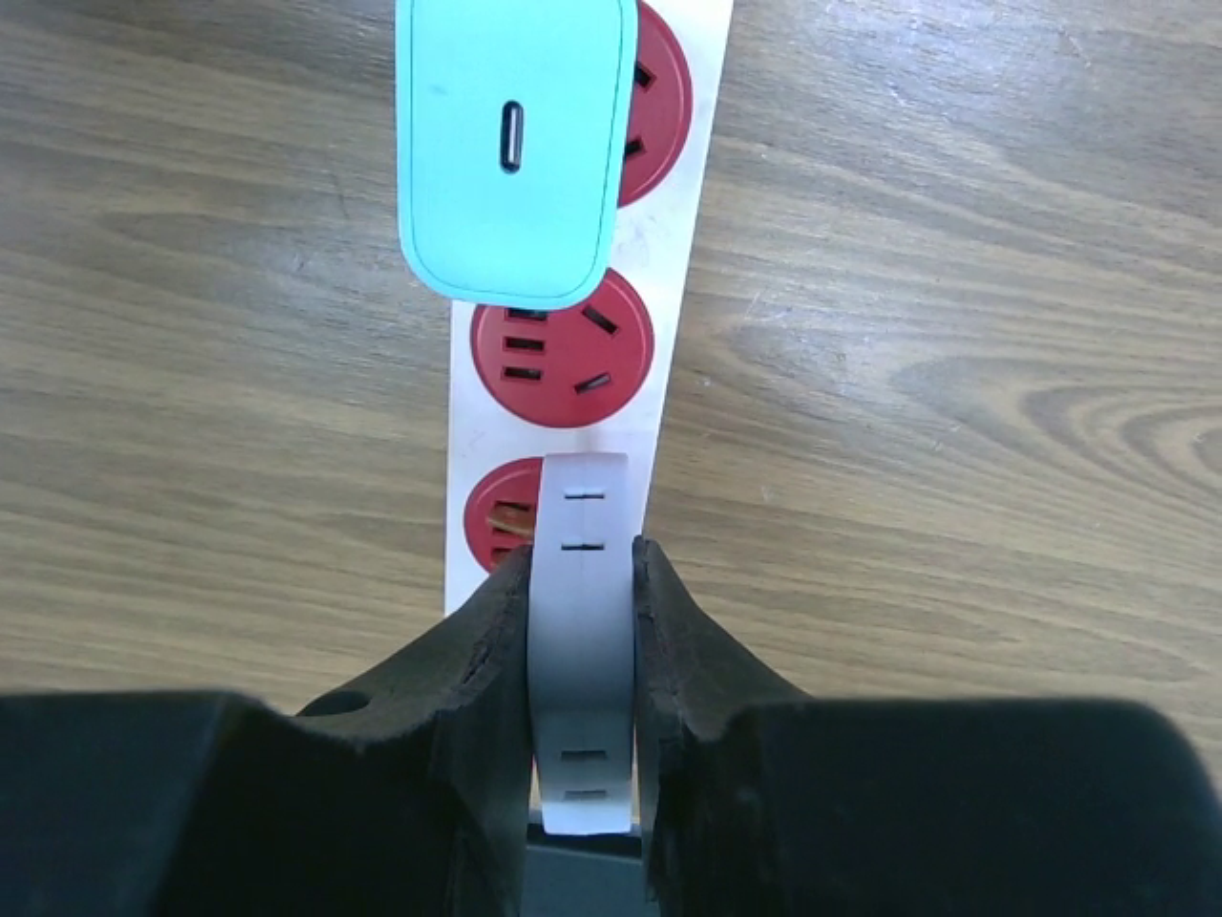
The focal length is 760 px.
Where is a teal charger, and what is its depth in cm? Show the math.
Position in the image: (516, 86)
Edge pixels: (400, 155), (623, 155)
Span in the image = 623 - 400 = 223 px
Real span ~ 2.7 cm
Depth = focal length * real span / span in the image = 760 * 2.7 / 223 = 9.2 cm
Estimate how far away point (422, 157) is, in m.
0.090
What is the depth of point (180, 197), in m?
0.164
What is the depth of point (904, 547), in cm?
21.2
